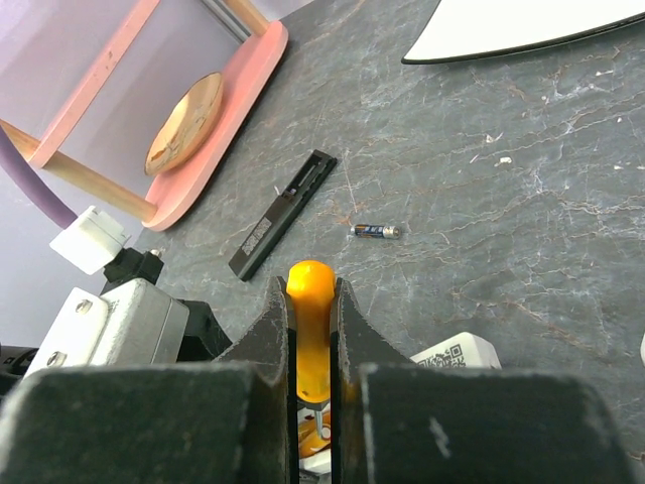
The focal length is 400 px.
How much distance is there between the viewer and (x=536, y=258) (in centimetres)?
21.8

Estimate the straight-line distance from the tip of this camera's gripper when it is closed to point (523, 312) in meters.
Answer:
0.127

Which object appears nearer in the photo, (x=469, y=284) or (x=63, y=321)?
(x=63, y=321)

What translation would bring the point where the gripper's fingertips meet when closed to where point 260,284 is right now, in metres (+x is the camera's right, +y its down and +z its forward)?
(-0.055, 0.022, 0.228)

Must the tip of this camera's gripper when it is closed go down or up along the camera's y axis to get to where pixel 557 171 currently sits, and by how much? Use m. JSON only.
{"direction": "up", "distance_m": 0.060}

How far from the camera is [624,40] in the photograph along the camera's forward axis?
244 mm

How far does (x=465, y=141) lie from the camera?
292mm

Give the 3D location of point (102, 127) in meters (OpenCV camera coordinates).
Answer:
(-0.385, -0.203, 0.689)

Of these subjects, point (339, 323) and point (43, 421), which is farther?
point (339, 323)

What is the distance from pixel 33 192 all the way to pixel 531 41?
30.8 cm

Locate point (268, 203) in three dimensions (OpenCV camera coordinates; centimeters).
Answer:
(-5.8, -4.4, 43.9)

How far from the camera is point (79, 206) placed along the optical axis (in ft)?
2.209

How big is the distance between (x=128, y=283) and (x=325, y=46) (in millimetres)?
494

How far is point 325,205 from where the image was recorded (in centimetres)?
36.9

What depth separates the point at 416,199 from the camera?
298 millimetres

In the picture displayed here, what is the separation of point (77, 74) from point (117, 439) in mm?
802

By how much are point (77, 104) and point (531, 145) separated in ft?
1.528

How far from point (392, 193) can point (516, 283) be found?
0.419 ft

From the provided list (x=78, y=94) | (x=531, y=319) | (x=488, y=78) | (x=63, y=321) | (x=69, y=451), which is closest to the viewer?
(x=69, y=451)

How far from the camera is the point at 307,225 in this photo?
1.217 ft

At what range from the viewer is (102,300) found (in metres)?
0.135

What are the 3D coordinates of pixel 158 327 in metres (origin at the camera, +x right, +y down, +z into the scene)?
(-0.055, 0.029, 0.134)

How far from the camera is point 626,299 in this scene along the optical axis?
182 millimetres

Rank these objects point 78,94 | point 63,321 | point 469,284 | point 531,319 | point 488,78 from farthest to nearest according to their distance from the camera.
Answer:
1. point 78,94
2. point 488,78
3. point 469,284
4. point 531,319
5. point 63,321

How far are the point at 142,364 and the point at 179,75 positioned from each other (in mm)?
771

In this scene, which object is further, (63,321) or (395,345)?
(395,345)

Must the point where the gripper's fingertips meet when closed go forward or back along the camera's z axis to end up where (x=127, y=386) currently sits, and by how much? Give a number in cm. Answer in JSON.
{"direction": "back", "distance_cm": 11.6}
